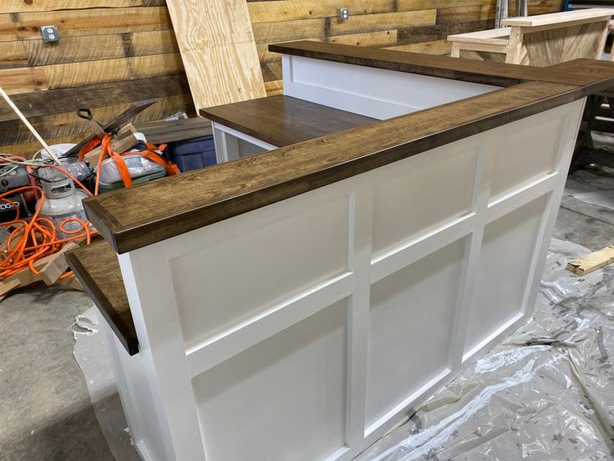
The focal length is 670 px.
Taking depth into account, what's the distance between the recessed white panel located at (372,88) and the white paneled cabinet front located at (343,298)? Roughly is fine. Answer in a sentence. The distance of the recessed white panel located at (372,88) from the white paneled cabinet front located at (343,298) is about 1.3 m.
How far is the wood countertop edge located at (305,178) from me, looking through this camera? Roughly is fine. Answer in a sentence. The distance from the camera to the wood countertop edge located at (305,178) comes out to 1.8 m.
